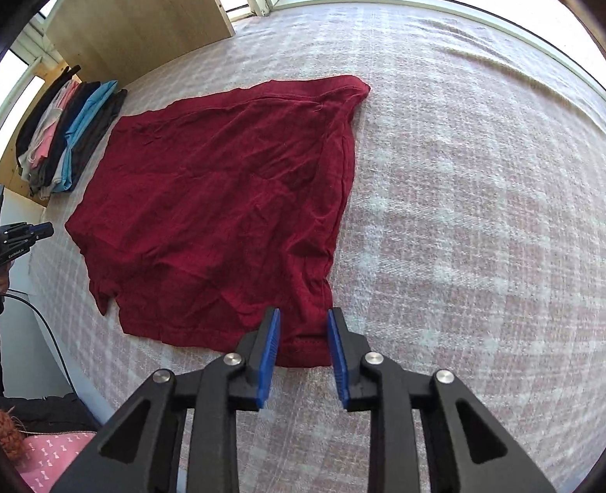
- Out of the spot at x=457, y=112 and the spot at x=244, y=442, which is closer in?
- the spot at x=244, y=442
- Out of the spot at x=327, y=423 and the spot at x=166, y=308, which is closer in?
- the spot at x=327, y=423
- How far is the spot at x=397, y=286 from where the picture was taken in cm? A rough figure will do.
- 14 cm
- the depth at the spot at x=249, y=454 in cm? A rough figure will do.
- 13 cm
